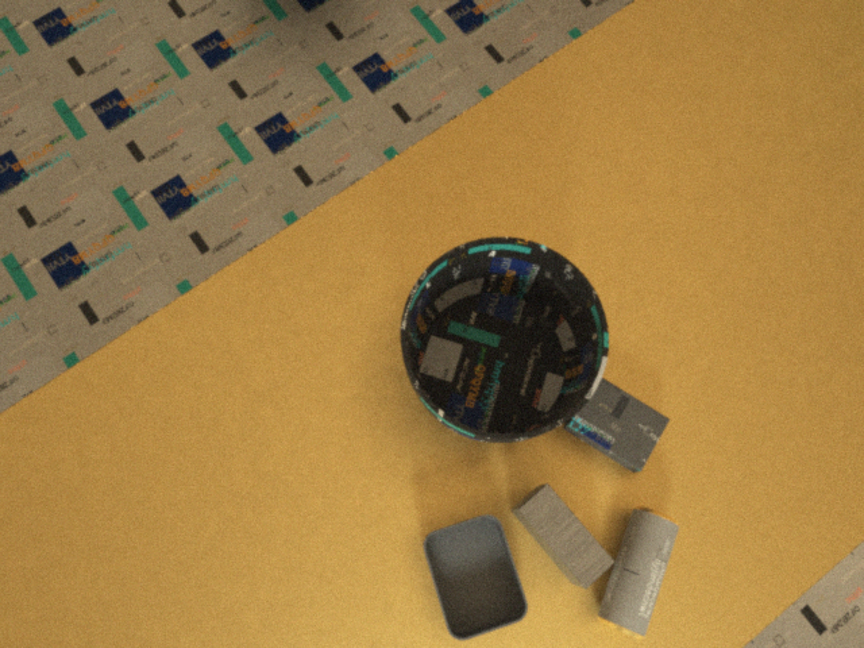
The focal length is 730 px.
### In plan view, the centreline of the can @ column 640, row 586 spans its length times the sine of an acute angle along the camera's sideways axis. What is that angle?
19°.

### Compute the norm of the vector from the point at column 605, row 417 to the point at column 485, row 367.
15.5 cm.

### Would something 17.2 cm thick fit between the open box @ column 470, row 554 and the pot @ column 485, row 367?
No.

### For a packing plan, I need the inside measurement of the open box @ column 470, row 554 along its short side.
8.6 cm.

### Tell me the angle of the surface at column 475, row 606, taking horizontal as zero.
0°.

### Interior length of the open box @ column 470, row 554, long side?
11.2 cm.

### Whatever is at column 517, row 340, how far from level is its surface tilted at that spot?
0°.

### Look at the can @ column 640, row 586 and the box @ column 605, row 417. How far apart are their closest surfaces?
3.9 cm.

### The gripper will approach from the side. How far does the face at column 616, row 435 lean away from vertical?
90°.

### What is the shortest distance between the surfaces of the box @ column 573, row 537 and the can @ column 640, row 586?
1.3 cm.

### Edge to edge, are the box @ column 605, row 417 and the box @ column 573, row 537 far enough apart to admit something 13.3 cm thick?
No.

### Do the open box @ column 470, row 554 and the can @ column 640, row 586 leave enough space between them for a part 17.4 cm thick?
No.

